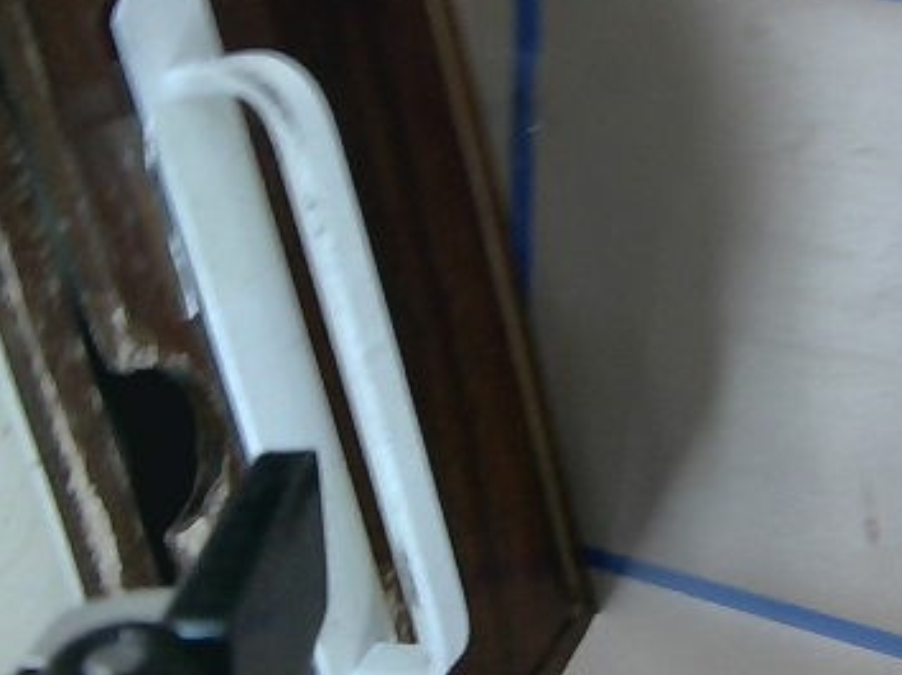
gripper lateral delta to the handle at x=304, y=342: Left by 8.6 cm.
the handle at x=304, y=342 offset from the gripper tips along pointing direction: 13.3 cm.
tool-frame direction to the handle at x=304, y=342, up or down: Down.
